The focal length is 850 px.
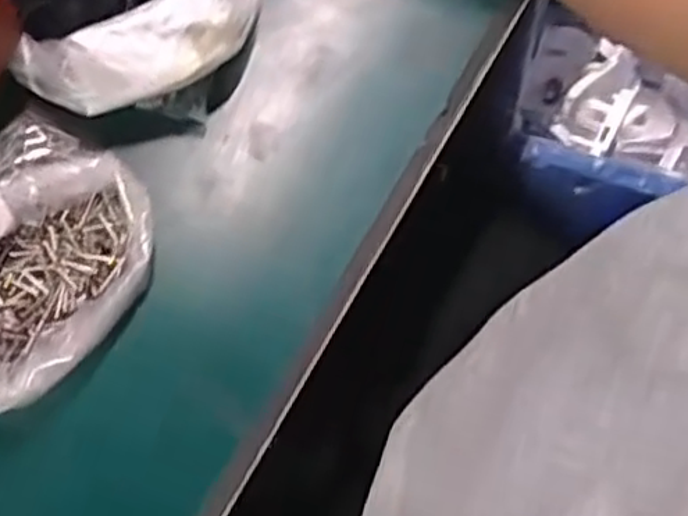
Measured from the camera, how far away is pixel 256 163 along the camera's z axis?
43.7cm

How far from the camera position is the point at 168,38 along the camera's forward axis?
15.79 inches

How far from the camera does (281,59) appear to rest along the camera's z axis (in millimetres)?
447

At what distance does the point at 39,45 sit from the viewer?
1.303 feet

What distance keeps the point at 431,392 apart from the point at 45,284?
189 mm

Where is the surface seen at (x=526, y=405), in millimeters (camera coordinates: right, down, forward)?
(65, 53, 335)

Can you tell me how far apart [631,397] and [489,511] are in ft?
0.207

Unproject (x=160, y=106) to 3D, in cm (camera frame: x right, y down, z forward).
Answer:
(-9.3, -7.6, 41.6)

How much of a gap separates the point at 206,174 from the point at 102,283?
0.081m

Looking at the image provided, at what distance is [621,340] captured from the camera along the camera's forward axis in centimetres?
31.1

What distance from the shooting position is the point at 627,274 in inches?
12.67

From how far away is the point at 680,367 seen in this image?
29.0cm

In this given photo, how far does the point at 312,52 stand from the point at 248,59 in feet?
0.115

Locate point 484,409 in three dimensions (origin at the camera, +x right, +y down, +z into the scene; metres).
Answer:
(0.054, 0.059, 0.361)

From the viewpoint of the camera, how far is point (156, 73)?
399 mm

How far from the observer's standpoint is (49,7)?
40.3cm
